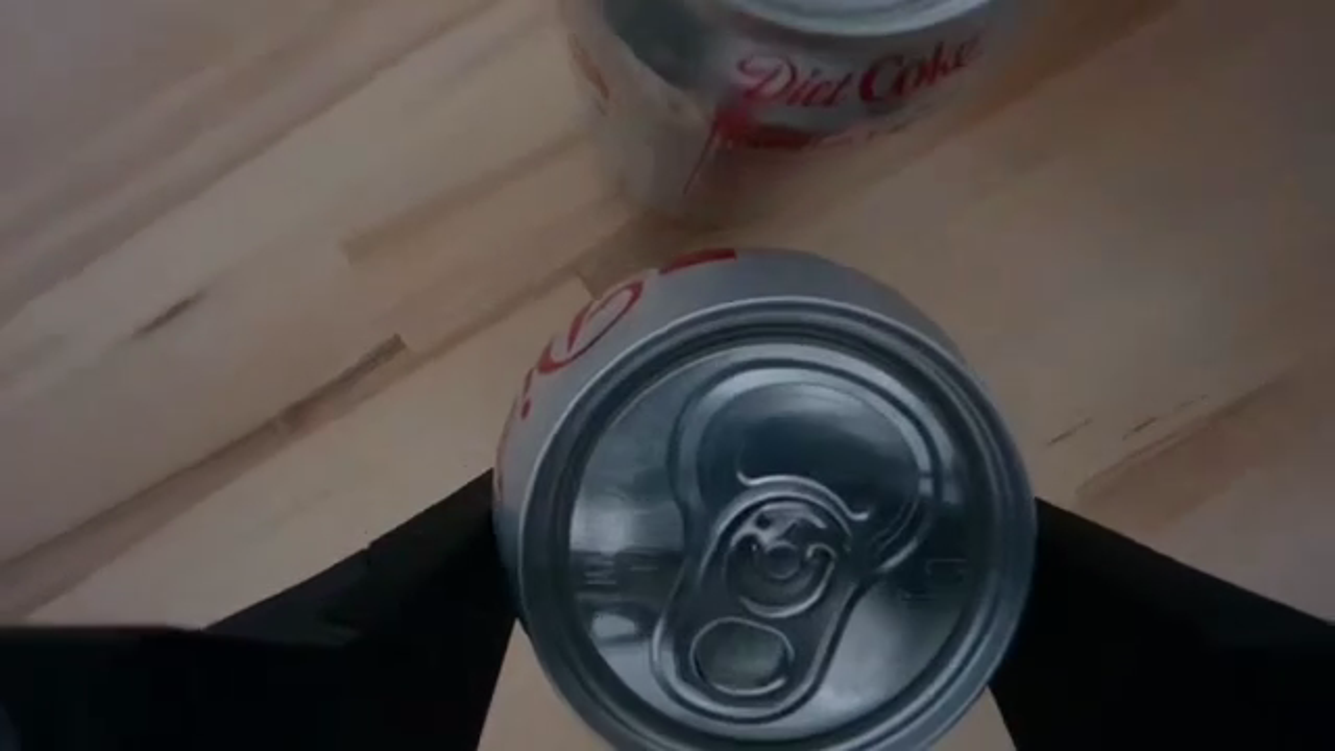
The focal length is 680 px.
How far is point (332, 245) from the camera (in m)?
0.18
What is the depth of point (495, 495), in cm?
8.7
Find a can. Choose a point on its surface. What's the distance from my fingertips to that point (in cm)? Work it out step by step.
Where the fingertips would meet: pixel (734, 499), depth: about 11.0 cm
Can: pixel (766, 501), depth: about 7.8 cm
Ahead = object depth - fingertip depth = 7.8 - 11.0 = -3.2 cm
Right of the fingertips: about 0.1 cm
Down from the fingertips: about -0.5 cm
Total distance = sqrt(ahead^2 + right^2 + down^2) = sqrt((-3.2)^2 + 0.1^2 + (-0.5)^2) = 3.2 cm
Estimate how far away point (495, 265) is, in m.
0.18
